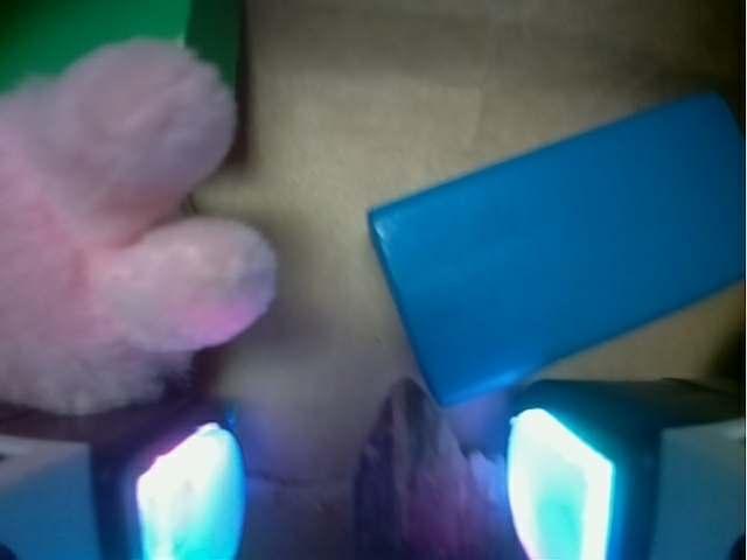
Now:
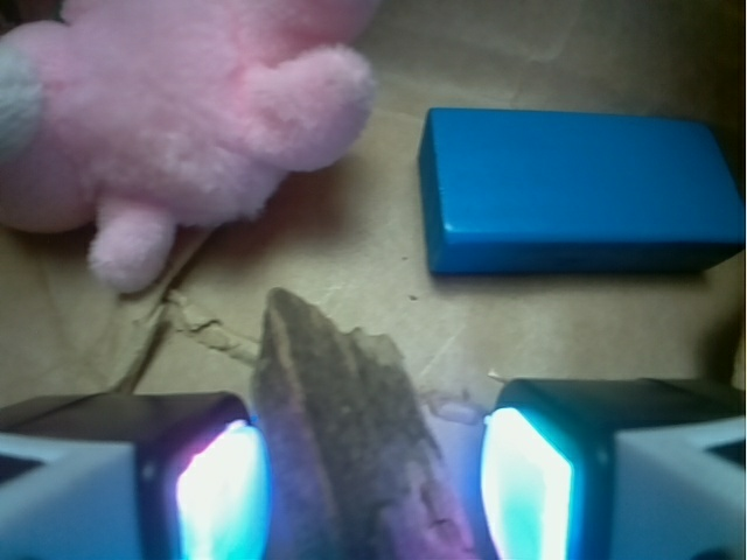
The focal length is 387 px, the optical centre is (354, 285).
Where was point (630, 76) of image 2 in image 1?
[634, 29]
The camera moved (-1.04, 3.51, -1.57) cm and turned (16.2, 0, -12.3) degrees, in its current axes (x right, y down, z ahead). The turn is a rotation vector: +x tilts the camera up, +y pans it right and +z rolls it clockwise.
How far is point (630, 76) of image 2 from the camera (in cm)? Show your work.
Match in image 1: (634, 29)
Lens distortion: too large to triangulate
Depth ~ 8.5 cm
